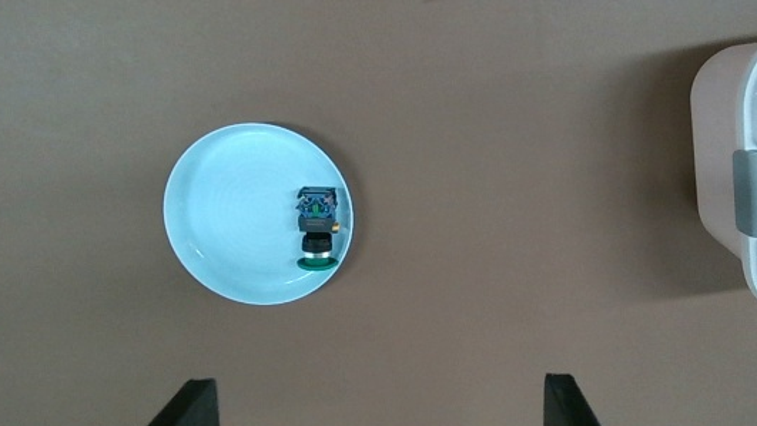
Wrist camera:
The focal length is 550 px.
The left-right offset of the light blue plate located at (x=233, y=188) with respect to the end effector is 176 millimeters left.
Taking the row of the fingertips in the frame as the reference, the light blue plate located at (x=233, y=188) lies above it.
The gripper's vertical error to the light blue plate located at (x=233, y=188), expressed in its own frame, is 17 millimeters up.
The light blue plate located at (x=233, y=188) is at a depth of 549 millimeters.
